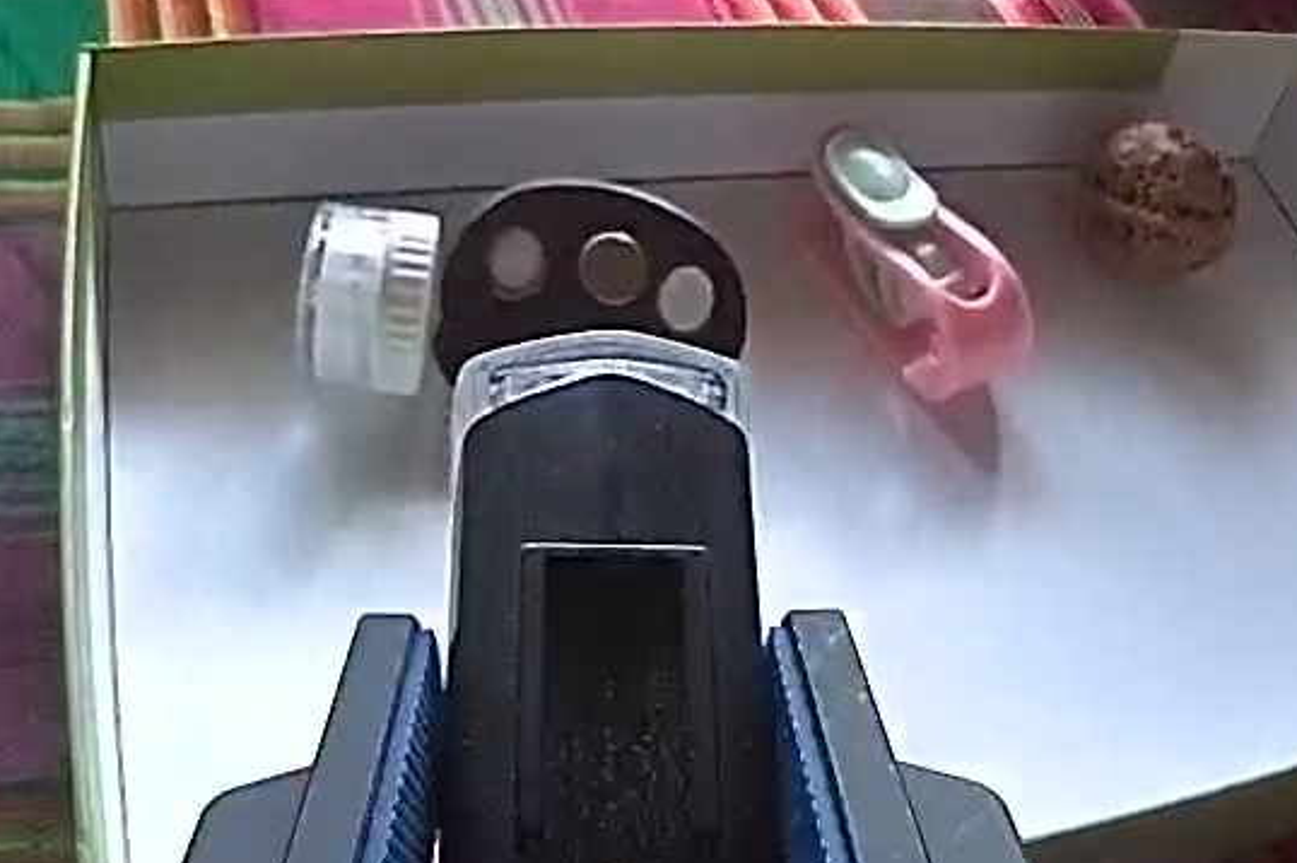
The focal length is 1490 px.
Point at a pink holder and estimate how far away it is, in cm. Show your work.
Pixel: (912, 266)
Edge pixels: (832, 136), (994, 379)
Size in the image = sqrt((994 - 832)**2 + (379 - 136)**2) = 292 px
Physical size ~ 5.0 cm
Distance from the camera = focal length * physical size / size in the image = 1490 * 5.0 / 292 = 25.5 cm
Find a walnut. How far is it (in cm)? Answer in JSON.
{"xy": [1153, 191], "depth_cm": 25.9}
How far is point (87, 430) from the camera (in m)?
0.187
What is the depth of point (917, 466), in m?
0.235
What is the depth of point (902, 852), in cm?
8.8
